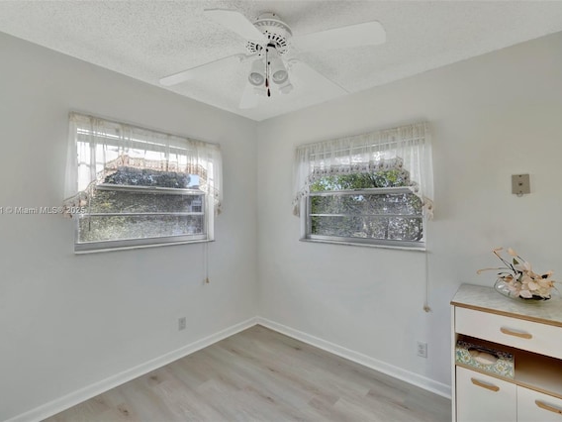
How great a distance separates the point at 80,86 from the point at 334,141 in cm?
214

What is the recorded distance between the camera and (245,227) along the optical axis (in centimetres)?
334

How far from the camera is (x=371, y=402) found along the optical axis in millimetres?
2049

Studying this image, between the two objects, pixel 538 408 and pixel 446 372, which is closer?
pixel 538 408

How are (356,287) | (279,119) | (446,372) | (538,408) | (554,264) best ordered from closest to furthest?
(538,408)
(554,264)
(446,372)
(356,287)
(279,119)

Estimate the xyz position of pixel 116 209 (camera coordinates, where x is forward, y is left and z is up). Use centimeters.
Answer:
(231, 139, 1)

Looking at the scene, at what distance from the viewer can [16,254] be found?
5.88 feet

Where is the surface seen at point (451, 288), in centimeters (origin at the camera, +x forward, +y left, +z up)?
(214, -129, -59)

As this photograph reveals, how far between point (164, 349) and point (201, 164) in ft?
5.83

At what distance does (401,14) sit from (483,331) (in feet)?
6.18

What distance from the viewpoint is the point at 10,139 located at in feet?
5.80

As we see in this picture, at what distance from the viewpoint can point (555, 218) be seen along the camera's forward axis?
1.79 metres

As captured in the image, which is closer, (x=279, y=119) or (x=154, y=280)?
(x=154, y=280)

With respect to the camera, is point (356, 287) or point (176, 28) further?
point (356, 287)

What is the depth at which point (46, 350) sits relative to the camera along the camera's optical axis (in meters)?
1.90

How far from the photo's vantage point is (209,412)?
1946 mm

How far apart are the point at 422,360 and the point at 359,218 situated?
1.27 meters

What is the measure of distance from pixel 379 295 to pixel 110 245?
234 centimetres

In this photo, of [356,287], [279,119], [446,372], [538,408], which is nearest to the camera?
[538,408]

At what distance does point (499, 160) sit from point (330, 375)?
2100 millimetres

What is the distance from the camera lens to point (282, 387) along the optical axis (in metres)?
2.22

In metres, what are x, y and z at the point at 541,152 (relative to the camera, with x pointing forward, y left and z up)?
(1.84, -1.68, 0.38)

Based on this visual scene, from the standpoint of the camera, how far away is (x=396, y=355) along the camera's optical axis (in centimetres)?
240
